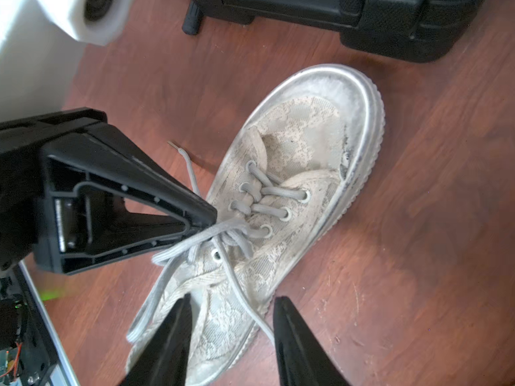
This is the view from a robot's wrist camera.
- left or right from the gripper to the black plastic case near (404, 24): right
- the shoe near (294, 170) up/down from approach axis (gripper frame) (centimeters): up: 3
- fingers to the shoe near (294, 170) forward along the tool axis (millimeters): 78
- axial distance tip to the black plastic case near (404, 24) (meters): 0.09
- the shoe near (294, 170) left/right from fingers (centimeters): right: 4
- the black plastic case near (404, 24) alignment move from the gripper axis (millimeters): right: 99, up: 108
